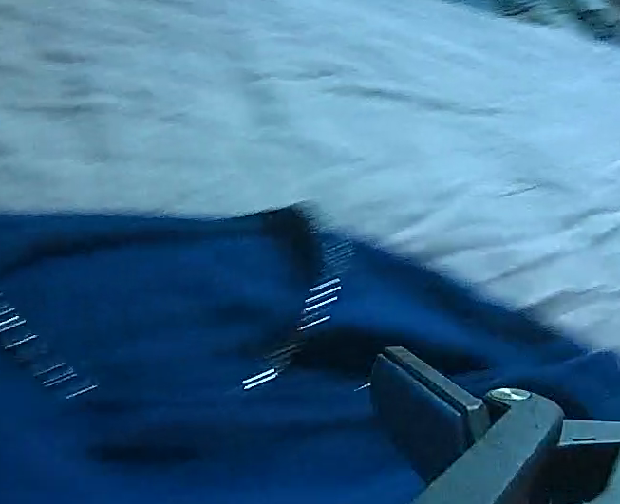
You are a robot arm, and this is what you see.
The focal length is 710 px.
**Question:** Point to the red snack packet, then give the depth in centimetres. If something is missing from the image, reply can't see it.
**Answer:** can't see it

**Question:** From where this photo was taken, how far away is the dark blue knitted garment at 103,366? If something is missing from the image, reply can't see it.
**Answer:** 25.0 cm

